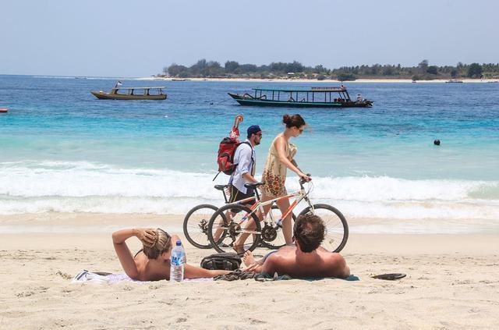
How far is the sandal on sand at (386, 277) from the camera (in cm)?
1115.6
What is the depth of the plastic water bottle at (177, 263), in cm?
1035.9
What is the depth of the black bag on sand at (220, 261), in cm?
1146.1
